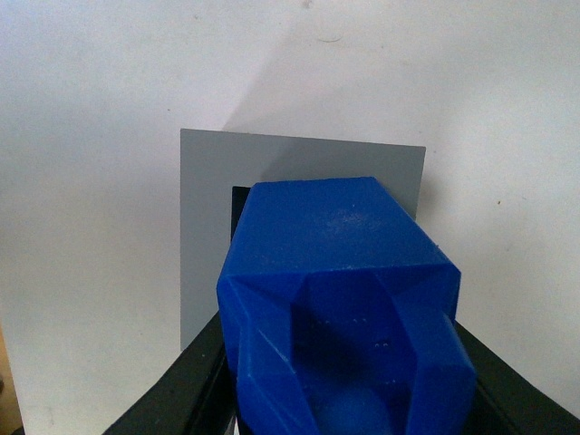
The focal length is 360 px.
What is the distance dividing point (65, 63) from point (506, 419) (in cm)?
24.7

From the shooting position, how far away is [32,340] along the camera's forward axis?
232mm

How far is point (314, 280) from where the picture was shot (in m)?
0.066

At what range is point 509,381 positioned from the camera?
0.221 feet

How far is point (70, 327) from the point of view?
0.231 meters

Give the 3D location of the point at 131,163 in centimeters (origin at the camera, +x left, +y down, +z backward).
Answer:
(9.4, -3.4, -21.2)

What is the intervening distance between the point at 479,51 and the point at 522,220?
0.105 meters

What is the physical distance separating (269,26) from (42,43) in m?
0.127

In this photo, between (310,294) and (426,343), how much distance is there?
0.070 feet

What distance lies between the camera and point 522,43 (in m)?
0.202

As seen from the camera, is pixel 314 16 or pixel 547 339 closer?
pixel 314 16

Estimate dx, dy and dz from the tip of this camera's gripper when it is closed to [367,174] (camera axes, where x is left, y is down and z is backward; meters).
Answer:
(-0.018, -0.039, -0.023)

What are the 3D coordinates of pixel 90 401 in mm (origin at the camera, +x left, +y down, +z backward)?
(136, 121, -242)

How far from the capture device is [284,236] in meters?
0.081

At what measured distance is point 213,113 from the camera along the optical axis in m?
0.207

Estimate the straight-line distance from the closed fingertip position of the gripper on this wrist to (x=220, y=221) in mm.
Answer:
48

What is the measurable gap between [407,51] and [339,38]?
39 mm

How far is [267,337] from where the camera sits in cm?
6.1

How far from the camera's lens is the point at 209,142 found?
0.400ft

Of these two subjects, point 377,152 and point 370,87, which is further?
point 370,87

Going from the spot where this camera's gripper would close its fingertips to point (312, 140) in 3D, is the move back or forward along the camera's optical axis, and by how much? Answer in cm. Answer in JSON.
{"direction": "forward", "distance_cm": 2.0}

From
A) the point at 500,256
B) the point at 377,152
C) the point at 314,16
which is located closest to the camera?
the point at 377,152

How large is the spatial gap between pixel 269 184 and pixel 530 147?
0.180 m

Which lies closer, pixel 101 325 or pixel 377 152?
pixel 377 152

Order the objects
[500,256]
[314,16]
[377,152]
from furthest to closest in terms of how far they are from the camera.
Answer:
1. [500,256]
2. [314,16]
3. [377,152]

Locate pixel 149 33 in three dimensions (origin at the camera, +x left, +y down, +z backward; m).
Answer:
(0.078, -0.105, -0.198)

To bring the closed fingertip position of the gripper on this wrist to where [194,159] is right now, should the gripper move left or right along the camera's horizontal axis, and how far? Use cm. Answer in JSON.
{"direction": "left", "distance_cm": 4.1}
